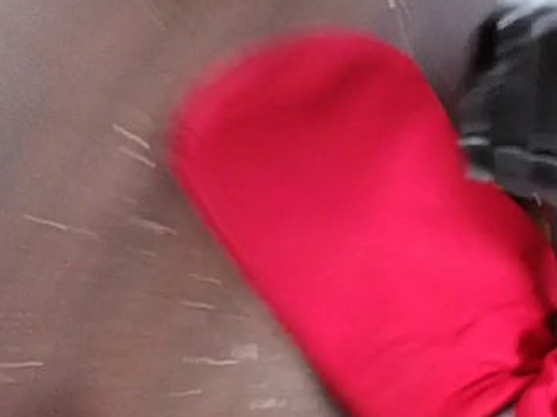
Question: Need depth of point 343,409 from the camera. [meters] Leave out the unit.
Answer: 0.145

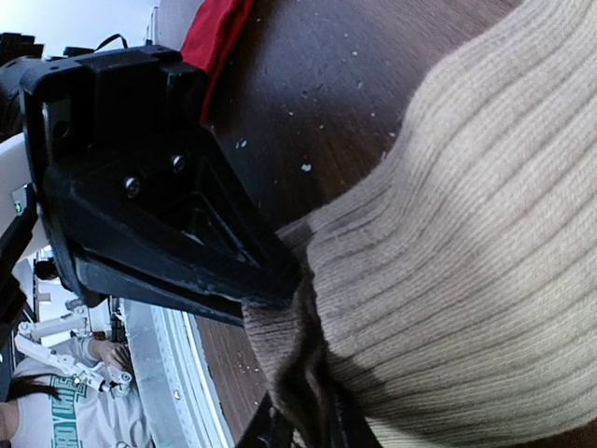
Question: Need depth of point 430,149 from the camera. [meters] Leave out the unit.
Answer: 0.068

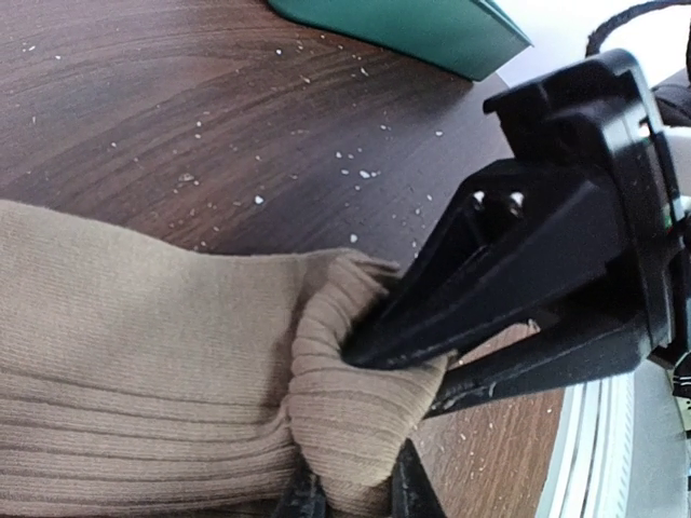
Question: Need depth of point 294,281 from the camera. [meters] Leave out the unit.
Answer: 0.116

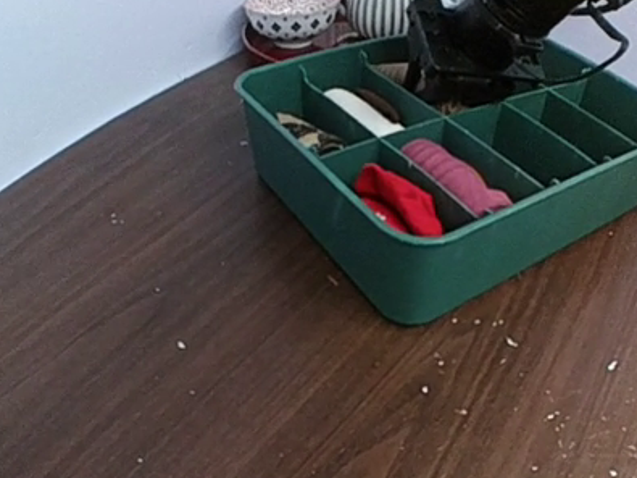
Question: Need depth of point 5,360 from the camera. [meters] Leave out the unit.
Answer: 0.322

